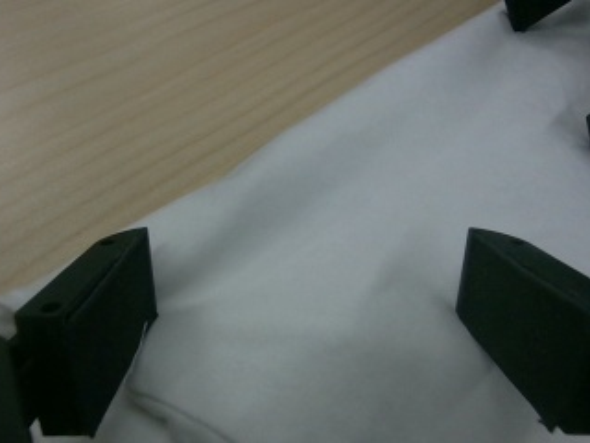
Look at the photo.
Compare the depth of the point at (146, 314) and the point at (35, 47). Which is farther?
point at (35, 47)
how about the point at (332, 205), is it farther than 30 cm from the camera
no
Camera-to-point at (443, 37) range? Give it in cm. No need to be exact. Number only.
19
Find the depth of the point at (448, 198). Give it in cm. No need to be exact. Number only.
14
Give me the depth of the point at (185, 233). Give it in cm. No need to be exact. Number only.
11
